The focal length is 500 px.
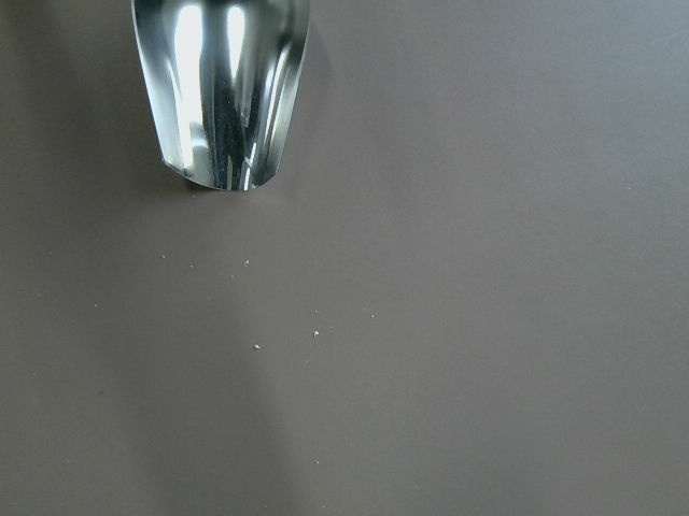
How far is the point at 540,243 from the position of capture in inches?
12.79

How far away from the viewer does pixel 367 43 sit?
31.5 centimetres

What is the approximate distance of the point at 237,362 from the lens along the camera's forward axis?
327 millimetres

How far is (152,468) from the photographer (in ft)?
1.09

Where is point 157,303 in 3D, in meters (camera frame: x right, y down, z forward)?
(-0.122, 0.031, 0.324)

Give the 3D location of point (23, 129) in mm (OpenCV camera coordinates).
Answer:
(-205, -81, 315)

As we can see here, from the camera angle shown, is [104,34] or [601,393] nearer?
[104,34]

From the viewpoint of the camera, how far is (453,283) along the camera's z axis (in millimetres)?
326

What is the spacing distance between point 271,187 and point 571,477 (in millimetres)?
280

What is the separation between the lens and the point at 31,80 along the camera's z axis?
1.027 feet

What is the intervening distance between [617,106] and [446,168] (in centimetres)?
11.7

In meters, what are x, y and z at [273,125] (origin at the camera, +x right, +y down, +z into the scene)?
(-0.043, -0.079, 0.299)

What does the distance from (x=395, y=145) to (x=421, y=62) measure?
5.5 centimetres

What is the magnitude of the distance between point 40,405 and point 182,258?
13.7 cm

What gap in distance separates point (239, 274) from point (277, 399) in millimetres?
86

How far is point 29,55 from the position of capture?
31.2cm

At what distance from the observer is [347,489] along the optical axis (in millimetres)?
334

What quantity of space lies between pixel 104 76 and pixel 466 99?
0.23 m

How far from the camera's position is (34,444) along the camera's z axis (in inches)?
12.94
